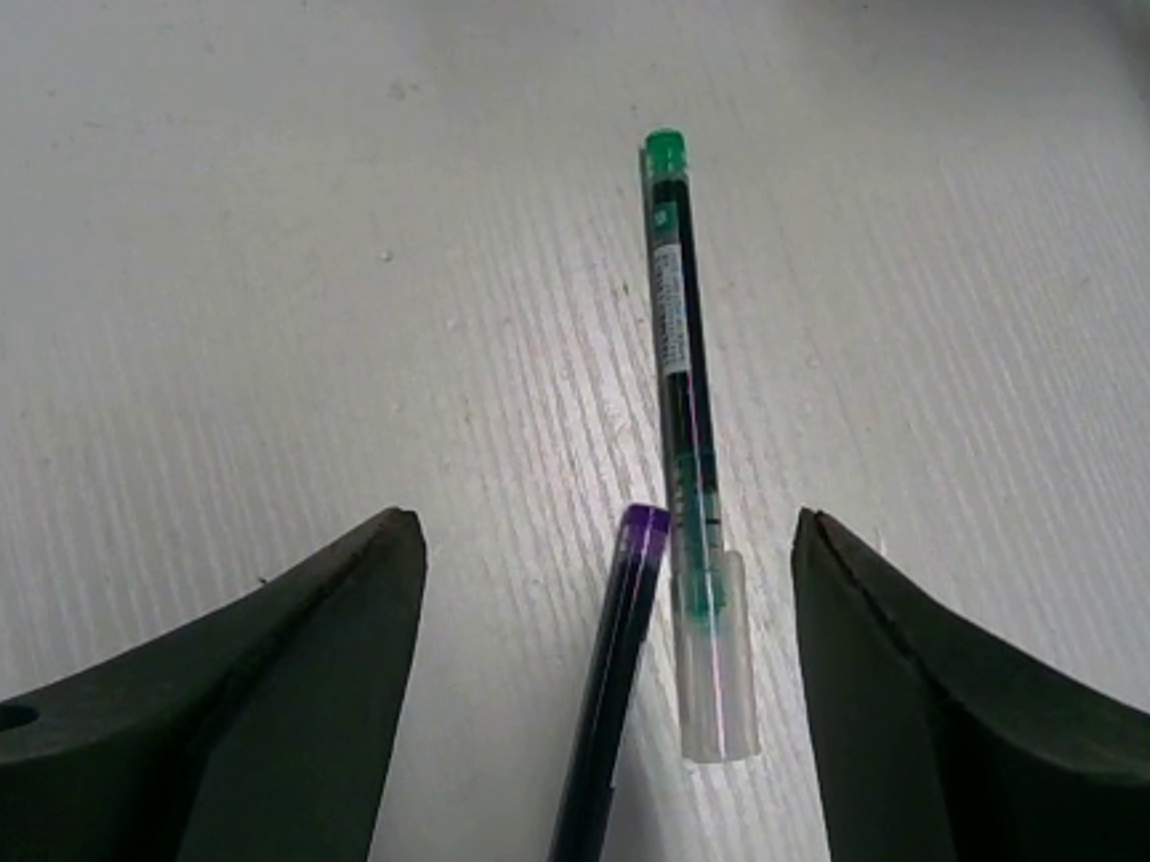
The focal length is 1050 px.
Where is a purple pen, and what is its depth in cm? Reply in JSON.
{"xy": [597, 780], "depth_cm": 21.3}
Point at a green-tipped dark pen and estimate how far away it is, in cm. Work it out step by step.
Position in the image: (682, 408)
Edge pixels: (669, 130), (721, 761)
Size in pixels = √((721 - 669)² + (761 - 130)²) = 633 px
Real size ≈ 14.2 cm
Distance from the camera = focal length × real size / size in pixels = 1050 × 14.2 / 633 = 23.6 cm
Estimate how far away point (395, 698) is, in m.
0.137
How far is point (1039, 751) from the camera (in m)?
0.069
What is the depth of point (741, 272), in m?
0.246
